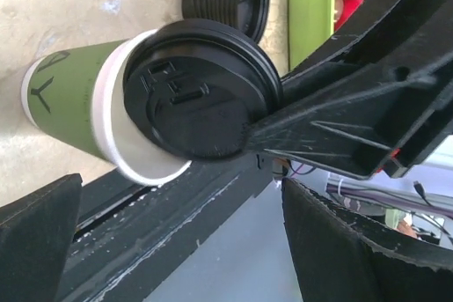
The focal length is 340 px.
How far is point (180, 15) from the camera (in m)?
0.358
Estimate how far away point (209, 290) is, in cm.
46.3
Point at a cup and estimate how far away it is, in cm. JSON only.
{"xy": [73, 87], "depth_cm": 18.5}
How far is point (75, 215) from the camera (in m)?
0.139
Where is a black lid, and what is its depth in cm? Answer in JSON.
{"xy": [200, 82], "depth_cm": 16.1}
